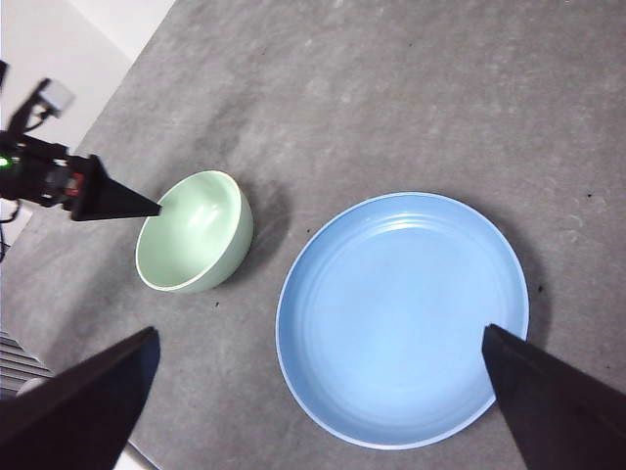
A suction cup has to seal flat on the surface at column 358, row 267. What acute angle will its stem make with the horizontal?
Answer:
63 deg
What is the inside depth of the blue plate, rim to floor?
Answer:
0.025 m
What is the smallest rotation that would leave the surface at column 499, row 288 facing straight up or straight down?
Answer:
33 deg
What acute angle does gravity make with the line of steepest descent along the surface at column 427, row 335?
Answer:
82 deg
